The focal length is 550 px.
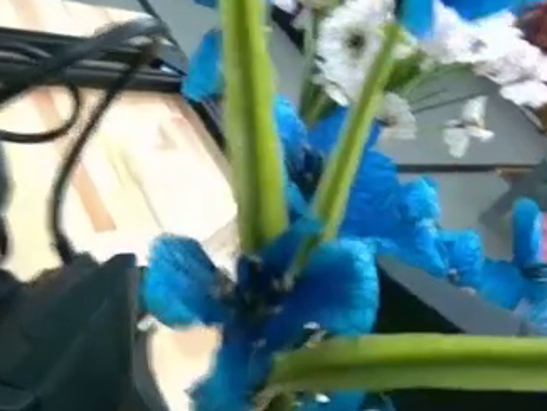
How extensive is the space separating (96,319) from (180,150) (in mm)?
566

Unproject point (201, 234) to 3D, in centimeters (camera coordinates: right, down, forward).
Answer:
(-7.5, 2.9, 54.9)

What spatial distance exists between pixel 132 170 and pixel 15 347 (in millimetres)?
512

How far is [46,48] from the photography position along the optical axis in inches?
23.41

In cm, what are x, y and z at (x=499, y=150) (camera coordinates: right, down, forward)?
(162.6, -40.3, 415.1)

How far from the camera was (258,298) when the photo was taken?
9.6cm

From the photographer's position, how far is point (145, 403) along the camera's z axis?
27.0 centimetres

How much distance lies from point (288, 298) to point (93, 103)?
56.1 cm

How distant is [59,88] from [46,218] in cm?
19.4

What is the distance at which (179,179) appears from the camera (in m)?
0.591

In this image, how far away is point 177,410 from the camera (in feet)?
1.321

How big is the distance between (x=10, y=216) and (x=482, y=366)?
0.439m

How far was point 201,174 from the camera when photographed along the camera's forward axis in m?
0.618

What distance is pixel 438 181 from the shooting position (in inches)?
128.13

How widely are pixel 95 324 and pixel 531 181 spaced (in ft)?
11.447

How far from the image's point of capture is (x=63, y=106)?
0.566 metres

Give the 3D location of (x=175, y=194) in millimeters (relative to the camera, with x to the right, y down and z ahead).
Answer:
(-105, -12, 571)

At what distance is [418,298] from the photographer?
3.42 inches
